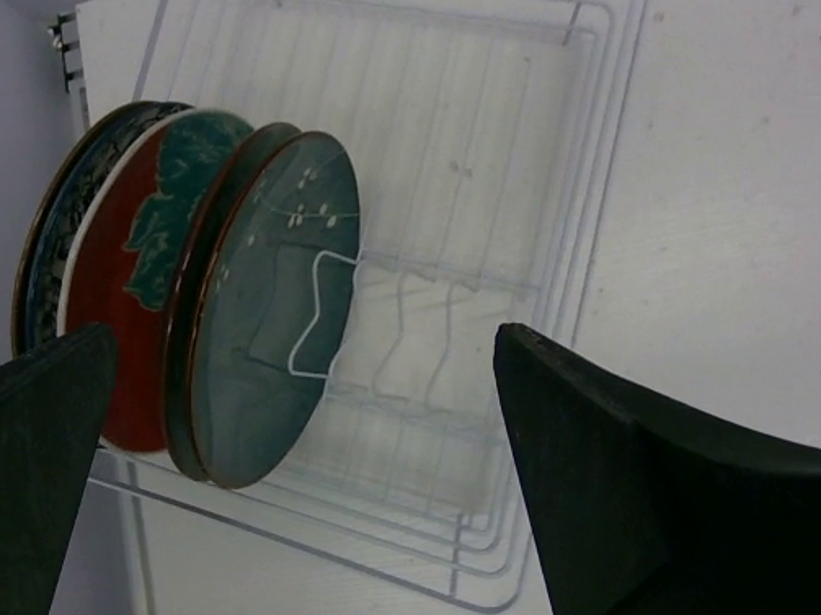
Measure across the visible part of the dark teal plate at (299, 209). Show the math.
Real span ≈ 19.8 cm
Edge pixels: (238, 486), (309, 133)
Apparent span = sqrt((309 - 238)^2 + (486 - 133)^2) = 360 px
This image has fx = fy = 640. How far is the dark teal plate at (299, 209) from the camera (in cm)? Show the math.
Distance = focal length * real span / apparent span = 640 * 19.8 / 360 = 35.2 cm
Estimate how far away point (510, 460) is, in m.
0.45
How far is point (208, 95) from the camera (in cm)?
53.6
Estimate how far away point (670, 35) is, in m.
0.46
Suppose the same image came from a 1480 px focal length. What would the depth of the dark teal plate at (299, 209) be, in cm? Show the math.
Distance = focal length * real span / apparent span = 1480 * 19.8 / 360 = 81.4 cm
